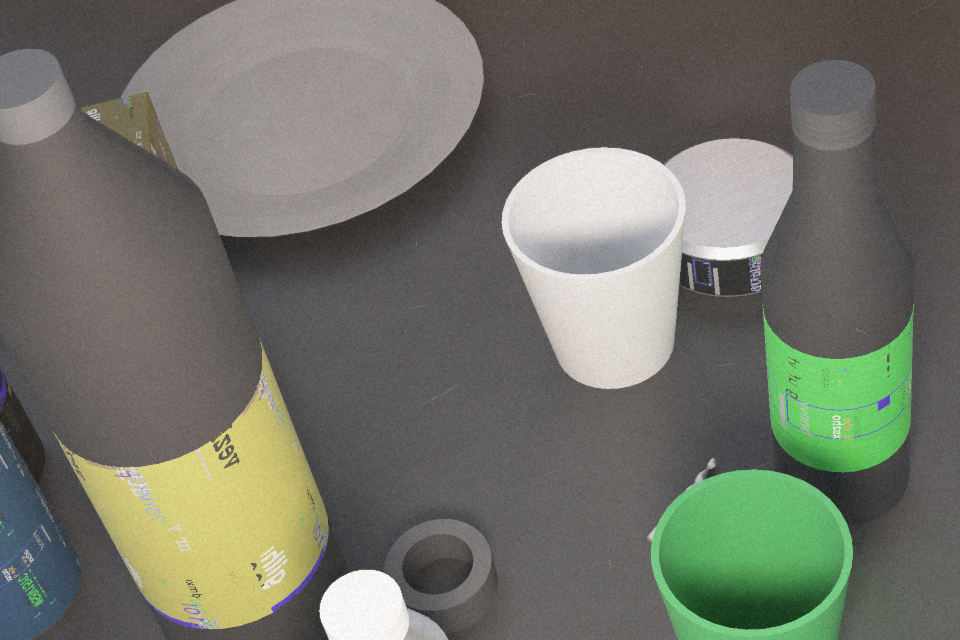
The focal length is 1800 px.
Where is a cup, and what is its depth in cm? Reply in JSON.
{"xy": [597, 235], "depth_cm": 87.8}
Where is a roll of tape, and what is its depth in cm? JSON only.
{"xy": [439, 546], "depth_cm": 81.3}
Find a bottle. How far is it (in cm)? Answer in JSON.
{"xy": [154, 372], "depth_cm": 64.7}
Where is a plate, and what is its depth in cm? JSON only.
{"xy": [312, 106], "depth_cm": 103.9}
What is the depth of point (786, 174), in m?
0.897
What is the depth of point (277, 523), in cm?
73.8
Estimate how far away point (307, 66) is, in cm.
106.4
